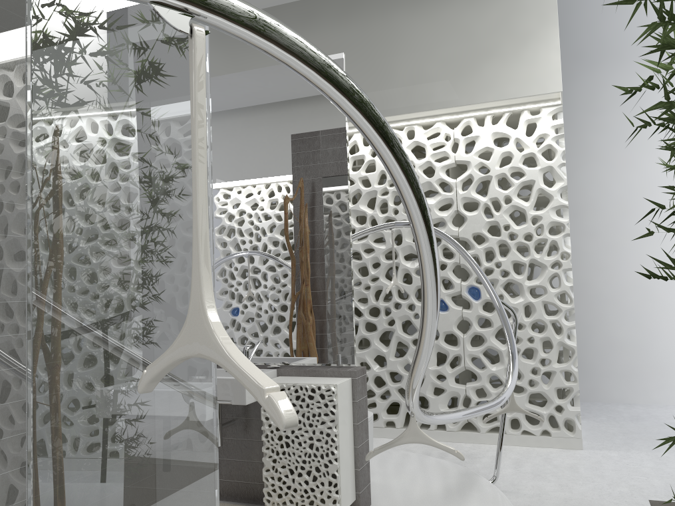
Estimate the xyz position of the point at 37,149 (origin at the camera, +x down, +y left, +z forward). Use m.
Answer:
(-0.25, 0.74, 1.45)

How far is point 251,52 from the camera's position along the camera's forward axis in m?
6.16

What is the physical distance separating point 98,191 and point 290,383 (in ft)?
6.68

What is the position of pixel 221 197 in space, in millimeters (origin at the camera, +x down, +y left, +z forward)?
(-384, 800, 4052)

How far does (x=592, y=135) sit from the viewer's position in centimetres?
741

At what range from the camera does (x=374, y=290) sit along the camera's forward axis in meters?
6.00

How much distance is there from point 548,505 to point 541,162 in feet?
9.76

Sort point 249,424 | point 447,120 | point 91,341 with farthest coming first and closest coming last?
point 447,120, point 249,424, point 91,341

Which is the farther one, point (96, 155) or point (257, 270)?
point (257, 270)

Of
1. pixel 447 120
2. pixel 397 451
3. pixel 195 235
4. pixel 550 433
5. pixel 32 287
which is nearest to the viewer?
pixel 195 235

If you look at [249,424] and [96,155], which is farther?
[249,424]

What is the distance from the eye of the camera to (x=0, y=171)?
1.47 m

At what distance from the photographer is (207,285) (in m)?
0.85

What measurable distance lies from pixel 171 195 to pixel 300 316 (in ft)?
6.49

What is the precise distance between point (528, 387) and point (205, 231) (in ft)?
16.8

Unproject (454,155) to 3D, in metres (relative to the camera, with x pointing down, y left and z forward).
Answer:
(-0.95, -1.14, 5.76)

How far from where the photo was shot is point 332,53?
19.1 ft

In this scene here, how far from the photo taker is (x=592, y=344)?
7300mm

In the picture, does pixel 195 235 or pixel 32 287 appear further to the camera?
pixel 32 287

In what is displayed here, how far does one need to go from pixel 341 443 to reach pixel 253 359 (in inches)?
35.7

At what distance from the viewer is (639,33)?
7278mm

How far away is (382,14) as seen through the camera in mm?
5656

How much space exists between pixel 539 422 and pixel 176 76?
468cm
